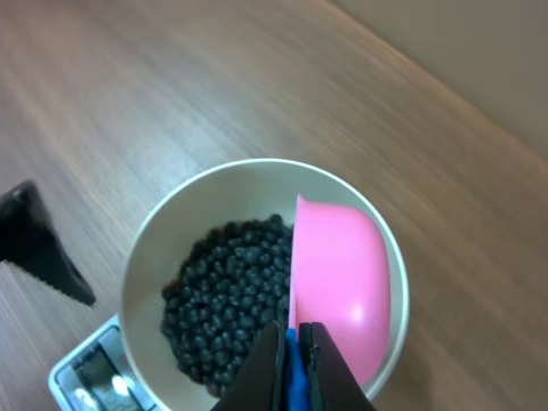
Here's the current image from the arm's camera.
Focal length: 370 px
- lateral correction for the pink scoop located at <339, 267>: right
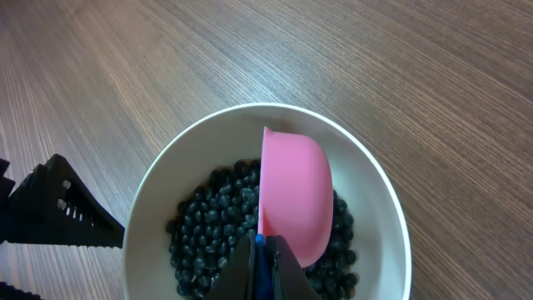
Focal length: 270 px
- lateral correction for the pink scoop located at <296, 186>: right
